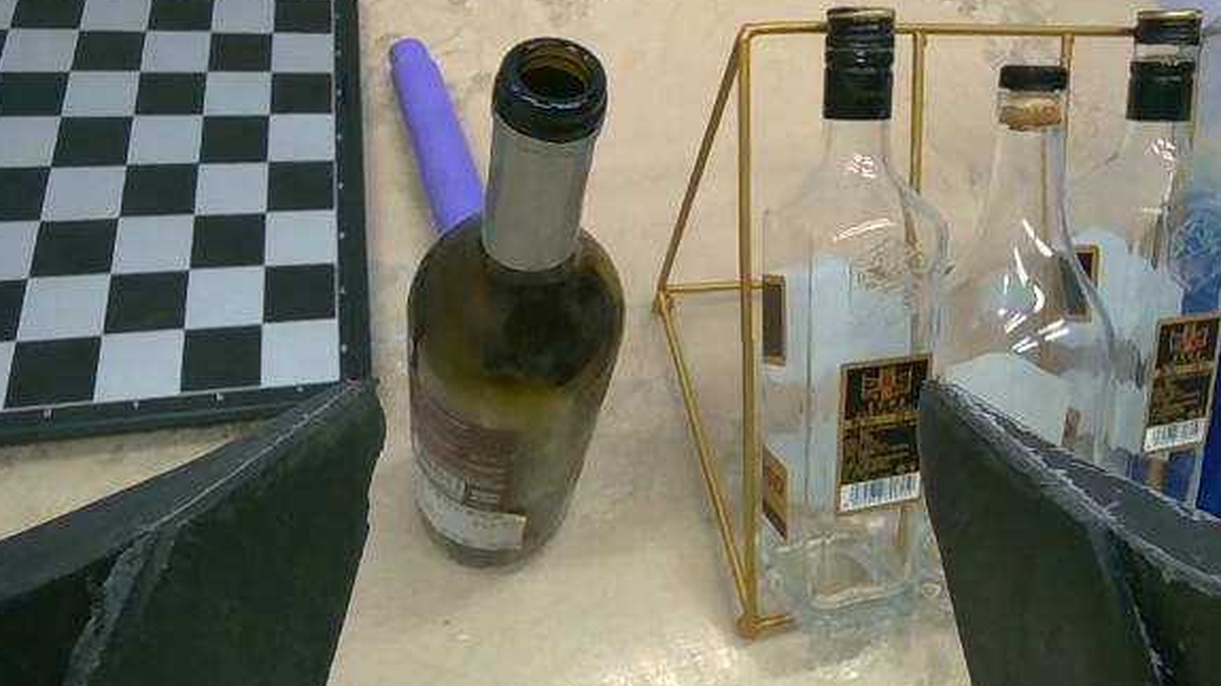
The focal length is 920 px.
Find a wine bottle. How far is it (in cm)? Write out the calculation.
Position in the image: (517, 313)
Edge pixels: (408, 302), (623, 302)
Size in pixels = 623 - 408 = 215 px
True size ≈ 7.0 cm
Depth = focal length × true size / size in pixels = 920 × 7.0 / 215 = 30.0 cm
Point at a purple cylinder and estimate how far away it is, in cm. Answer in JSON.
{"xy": [442, 153], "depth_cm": 53.0}
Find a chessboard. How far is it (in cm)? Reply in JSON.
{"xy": [73, 139], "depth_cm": 49.3}
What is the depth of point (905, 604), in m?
0.43
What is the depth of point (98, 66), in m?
0.53
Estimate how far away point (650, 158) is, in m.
0.61
